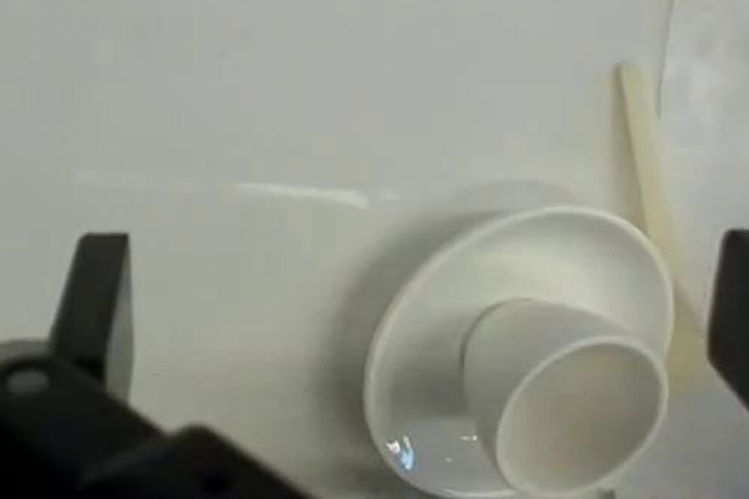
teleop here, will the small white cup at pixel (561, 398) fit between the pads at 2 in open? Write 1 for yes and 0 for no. 0
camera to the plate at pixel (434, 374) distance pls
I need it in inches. 15.1 in
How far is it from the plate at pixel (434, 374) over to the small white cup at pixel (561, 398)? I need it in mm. 51 mm
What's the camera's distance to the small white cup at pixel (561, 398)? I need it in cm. 34.5 cm
